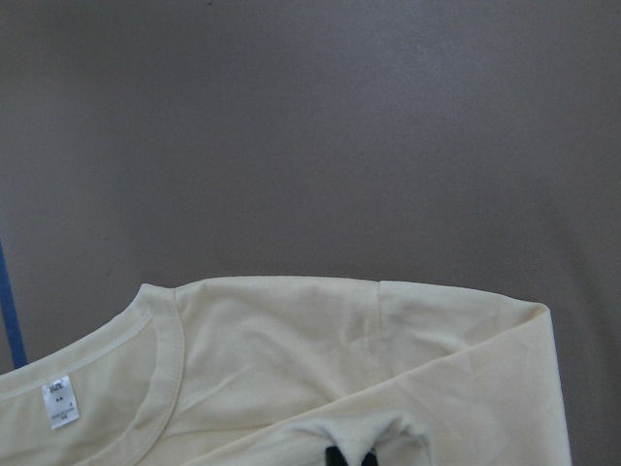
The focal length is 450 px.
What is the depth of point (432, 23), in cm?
24.5
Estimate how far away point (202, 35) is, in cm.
27.4
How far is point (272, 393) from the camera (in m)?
0.239
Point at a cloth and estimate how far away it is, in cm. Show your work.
Position in the image: (223, 371)
Edges: (13, 370), (557, 370)
Apparent size = 557 - 13 = 544 px
Real size ≈ 30.8 cm
Depth = focal length × real size / apparent size = 450 × 30.8 / 544 = 25.5 cm
